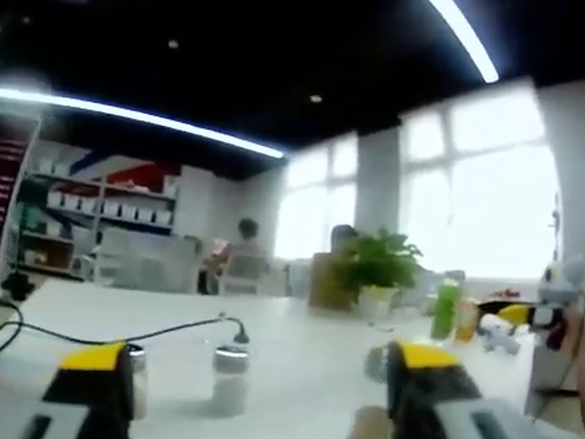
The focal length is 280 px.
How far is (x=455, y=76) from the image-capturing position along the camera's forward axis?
2.368 m

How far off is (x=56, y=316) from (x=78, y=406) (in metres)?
0.645

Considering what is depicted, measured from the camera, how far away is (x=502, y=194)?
1.978 metres

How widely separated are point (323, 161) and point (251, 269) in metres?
2.017

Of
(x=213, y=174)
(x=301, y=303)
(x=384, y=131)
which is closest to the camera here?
(x=301, y=303)

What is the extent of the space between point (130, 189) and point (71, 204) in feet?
3.733

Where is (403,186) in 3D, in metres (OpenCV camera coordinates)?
(1.219, -0.356, 2.879)

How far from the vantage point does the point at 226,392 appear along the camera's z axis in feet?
0.971

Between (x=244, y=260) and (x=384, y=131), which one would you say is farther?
(x=384, y=131)

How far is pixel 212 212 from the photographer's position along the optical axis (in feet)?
17.591

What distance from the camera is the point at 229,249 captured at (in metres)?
2.873

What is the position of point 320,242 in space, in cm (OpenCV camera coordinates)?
(38.5, 31.7, 379.6)

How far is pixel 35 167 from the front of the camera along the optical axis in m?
3.213

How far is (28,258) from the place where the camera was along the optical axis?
2.978 meters

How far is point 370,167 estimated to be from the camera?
3.255m

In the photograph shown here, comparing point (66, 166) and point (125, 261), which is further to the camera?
point (66, 166)

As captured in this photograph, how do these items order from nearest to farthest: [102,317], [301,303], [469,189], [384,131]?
1. [102,317]
2. [301,303]
3. [469,189]
4. [384,131]

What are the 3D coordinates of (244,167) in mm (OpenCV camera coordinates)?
(-1020, -1107, 5861)

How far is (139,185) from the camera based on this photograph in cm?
451.9

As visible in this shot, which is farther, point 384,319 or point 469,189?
point 469,189

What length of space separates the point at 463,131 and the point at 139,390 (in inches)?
119.20

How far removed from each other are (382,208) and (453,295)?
2.368 meters

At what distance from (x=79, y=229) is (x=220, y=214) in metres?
3.010
